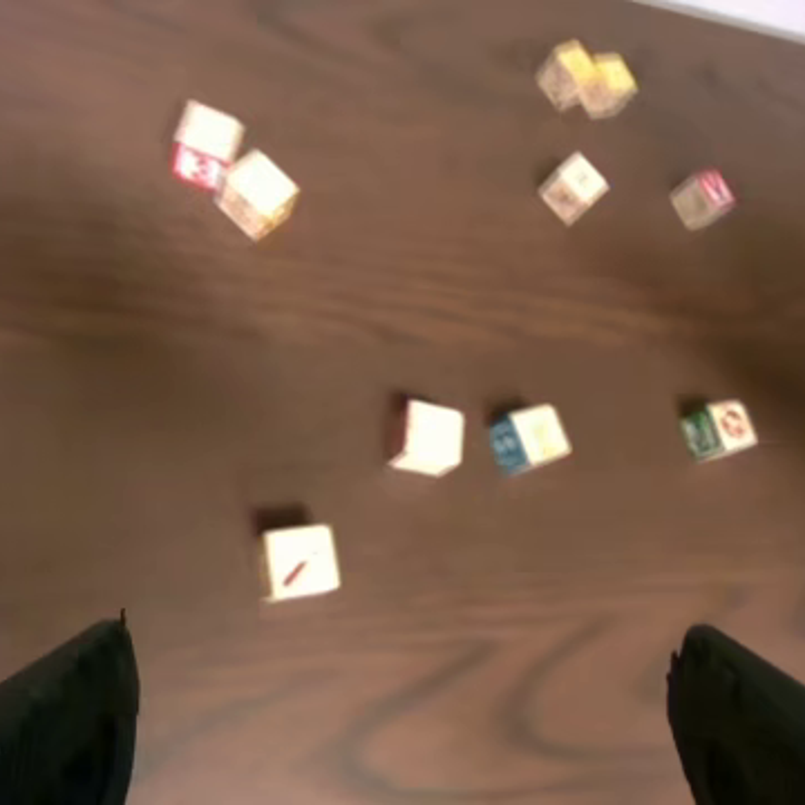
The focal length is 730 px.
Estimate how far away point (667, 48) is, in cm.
65.5
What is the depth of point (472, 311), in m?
0.470
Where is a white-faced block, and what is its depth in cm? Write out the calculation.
Location: (302, 571)
Opposite edges: (265, 567), (333, 557)
Size in the image = √((333 - 265)² + (567 - 557)²) = 69 px
Physical size ≈ 3.3 cm
Distance from the camera = focal length · physical size / size in the image = 730 · 3.3 / 69 = 34.9 cm
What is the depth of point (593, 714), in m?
0.408
